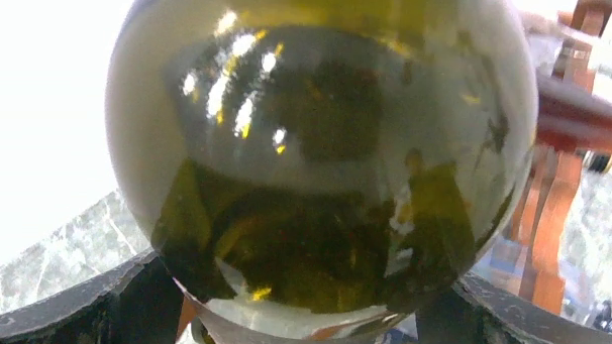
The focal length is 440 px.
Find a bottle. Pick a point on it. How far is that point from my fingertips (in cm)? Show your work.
Where the fingertips would meet: pixel (302, 245), depth ≈ 14.9 cm
Bottle: pixel (322, 100), depth ≈ 6.4 cm
Ahead = object depth - fingertip depth = 6.4 - 14.9 = -8.5 cm
Right of the fingertips ≈ 0.6 cm
Down from the fingertips ≈ -3.1 cm
Straight-line distance = √(ahead² + right² + down²) = √((-8.5)² + 0.6² + (-3.1)²) = 9.1 cm
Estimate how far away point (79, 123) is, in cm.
58.9
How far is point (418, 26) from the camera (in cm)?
6.2
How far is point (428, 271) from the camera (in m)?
0.082
